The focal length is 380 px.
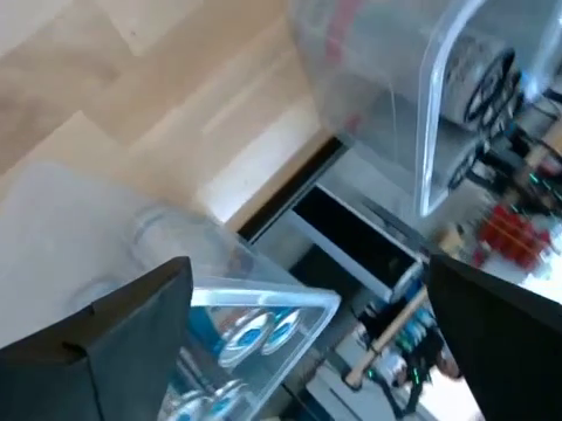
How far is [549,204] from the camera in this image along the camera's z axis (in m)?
2.93

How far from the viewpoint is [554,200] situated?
9.570 feet

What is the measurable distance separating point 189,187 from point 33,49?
166 mm

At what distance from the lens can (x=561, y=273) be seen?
3.30m

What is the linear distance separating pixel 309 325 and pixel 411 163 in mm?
170

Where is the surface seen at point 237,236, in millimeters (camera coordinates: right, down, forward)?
(-48, 29, 417)

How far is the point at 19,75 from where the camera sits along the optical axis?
0.20m

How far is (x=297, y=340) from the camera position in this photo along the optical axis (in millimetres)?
357

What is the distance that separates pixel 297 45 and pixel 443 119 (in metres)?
0.14

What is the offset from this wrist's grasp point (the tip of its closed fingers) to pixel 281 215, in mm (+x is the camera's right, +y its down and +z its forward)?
(-8, -12, 341)

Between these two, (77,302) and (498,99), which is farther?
(77,302)

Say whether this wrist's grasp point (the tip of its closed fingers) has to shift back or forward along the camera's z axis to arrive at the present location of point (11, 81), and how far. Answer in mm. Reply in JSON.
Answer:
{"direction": "forward", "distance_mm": 88}

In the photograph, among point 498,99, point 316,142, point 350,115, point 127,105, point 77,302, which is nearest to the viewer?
point 127,105

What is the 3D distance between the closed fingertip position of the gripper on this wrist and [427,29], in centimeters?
16.1

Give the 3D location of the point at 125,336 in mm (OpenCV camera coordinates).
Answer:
(-28, 23, 69)

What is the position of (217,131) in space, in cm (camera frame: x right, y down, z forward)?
(-5.5, -6.8, 32.6)

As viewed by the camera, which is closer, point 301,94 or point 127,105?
point 127,105

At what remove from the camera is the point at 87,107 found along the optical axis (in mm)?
234

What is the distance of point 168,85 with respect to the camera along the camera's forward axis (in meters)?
0.27

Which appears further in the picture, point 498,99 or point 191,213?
point 191,213

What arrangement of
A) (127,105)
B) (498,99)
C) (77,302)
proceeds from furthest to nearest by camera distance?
(77,302) > (498,99) > (127,105)

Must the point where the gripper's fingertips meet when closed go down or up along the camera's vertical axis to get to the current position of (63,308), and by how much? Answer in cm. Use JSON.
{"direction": "down", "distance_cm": 6.4}

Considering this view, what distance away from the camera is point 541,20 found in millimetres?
317

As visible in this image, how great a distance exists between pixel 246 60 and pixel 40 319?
268mm

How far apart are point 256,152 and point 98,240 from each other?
0.547ft

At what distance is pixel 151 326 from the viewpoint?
80 mm

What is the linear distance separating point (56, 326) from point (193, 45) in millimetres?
239
